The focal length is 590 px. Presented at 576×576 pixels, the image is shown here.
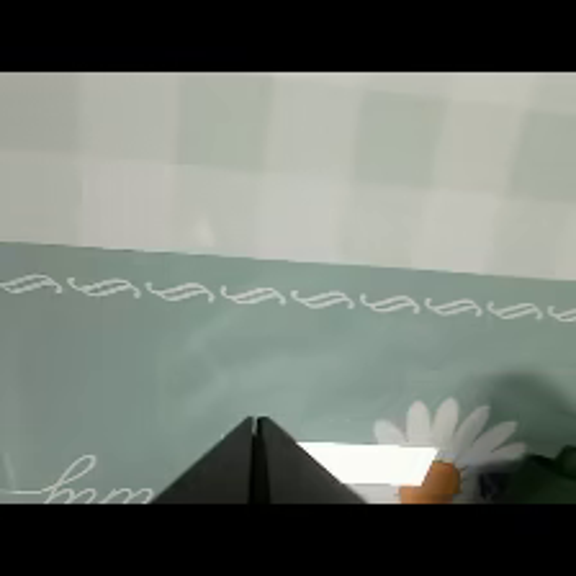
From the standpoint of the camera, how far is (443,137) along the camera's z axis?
286mm

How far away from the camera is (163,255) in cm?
28.7

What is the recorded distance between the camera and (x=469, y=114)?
284mm

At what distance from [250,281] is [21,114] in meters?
0.13

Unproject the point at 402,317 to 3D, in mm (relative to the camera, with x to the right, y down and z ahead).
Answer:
(83, -1, 320)

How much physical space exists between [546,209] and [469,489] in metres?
0.18

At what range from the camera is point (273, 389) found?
0.33m

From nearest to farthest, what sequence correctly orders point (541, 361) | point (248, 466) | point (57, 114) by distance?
point (248, 466) < point (57, 114) < point (541, 361)

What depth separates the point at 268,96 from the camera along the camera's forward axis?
0.27 m

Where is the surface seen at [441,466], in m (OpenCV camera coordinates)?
(0.118, 0.091, 0.365)

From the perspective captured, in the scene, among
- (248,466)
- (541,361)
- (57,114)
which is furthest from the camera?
(541,361)

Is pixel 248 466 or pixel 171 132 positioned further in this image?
pixel 171 132

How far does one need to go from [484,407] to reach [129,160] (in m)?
0.25

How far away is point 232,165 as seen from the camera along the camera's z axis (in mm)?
276

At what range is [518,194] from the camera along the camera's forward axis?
0.30 metres

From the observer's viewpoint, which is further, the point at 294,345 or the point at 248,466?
the point at 294,345

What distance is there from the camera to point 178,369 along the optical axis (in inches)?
12.29

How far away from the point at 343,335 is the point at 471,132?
0.392ft

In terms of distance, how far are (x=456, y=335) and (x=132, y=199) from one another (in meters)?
0.19

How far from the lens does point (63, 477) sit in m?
0.33

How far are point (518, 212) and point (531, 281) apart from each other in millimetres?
42

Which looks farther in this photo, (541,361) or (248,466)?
(541,361)

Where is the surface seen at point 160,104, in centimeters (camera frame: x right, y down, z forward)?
(-4.0, -9.6, 26.1)
